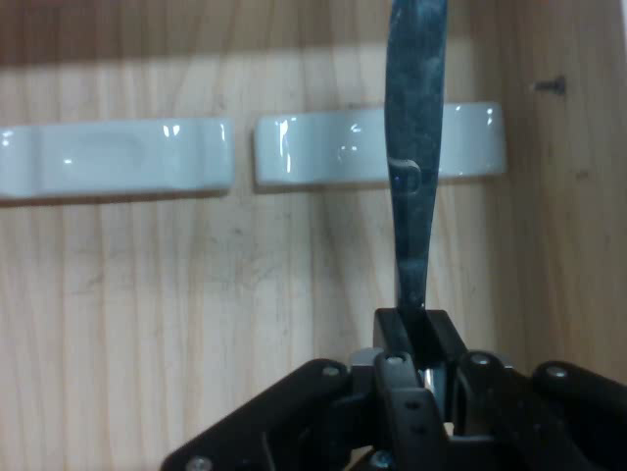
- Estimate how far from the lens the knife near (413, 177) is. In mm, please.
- The camera is 175 mm from the knife near (413, 177).
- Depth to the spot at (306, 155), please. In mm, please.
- I'd say 283 mm.
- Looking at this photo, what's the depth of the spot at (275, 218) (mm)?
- Looks like 286 mm.
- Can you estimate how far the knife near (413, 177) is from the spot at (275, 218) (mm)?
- ~121 mm
